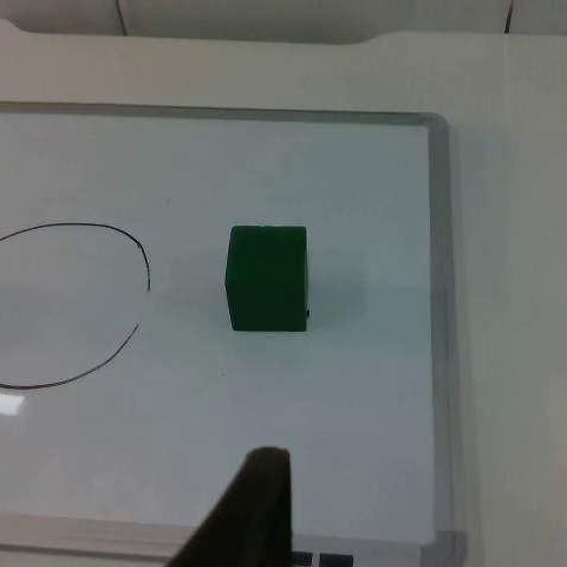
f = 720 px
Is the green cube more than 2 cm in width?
yes
